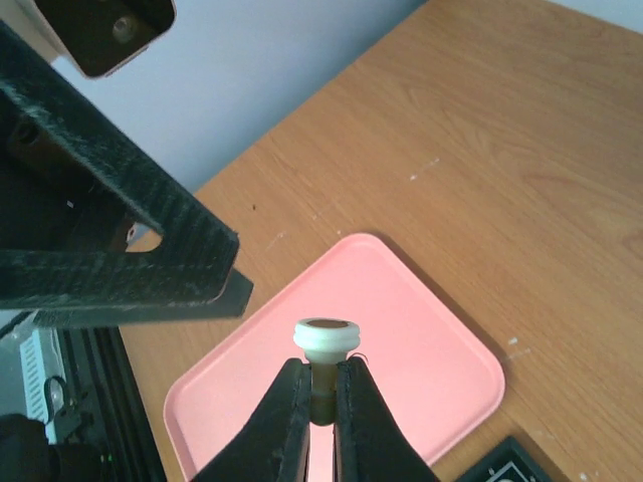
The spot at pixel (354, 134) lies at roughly 513 mm from the camera.
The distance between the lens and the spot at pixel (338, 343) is 86 mm.
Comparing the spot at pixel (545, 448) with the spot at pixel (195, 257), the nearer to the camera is the spot at pixel (195, 257).
